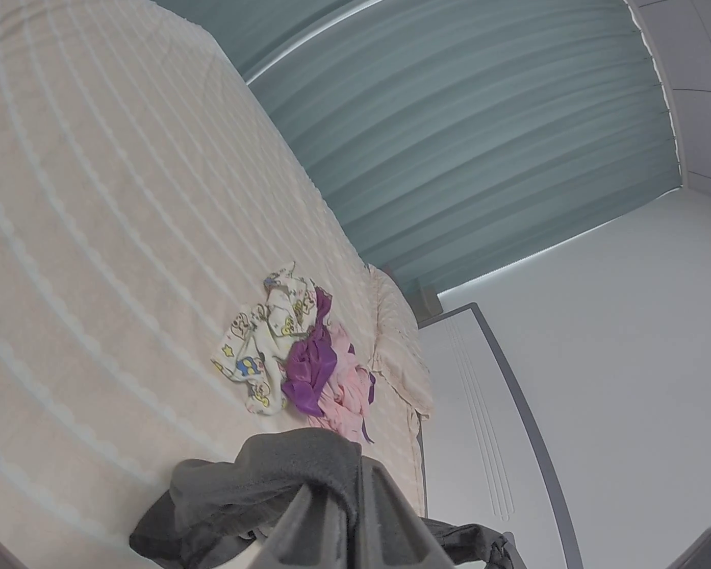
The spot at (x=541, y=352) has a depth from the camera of 0.975m.
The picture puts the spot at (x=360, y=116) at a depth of 1.387m.
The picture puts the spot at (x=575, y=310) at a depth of 1.053m.
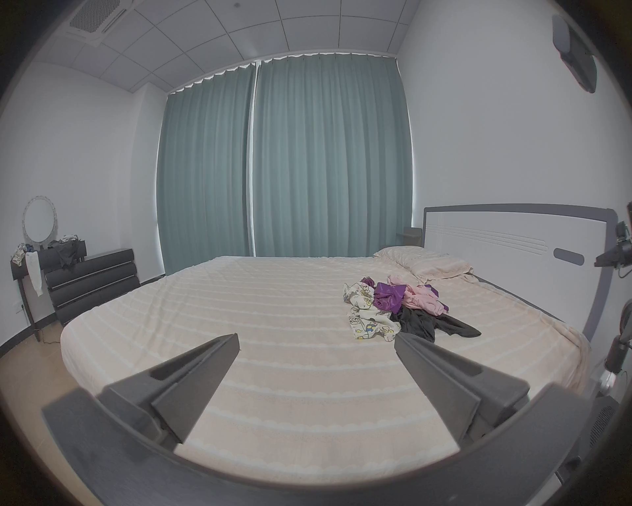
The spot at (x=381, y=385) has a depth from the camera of 0.301m.
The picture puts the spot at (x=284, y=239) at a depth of 1.860m.
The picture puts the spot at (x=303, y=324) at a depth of 0.545m.
